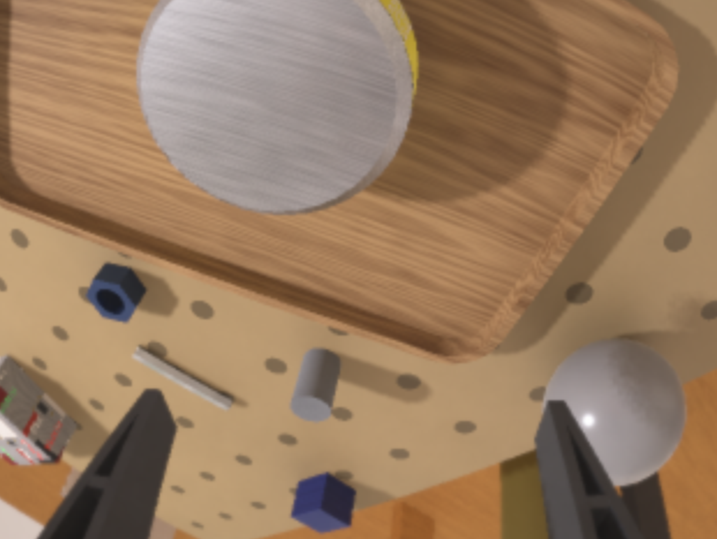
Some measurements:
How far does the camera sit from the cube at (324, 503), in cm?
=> 32.1 cm
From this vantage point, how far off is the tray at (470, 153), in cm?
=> 18.5 cm
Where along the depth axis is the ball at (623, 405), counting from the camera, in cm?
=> 18.5 cm
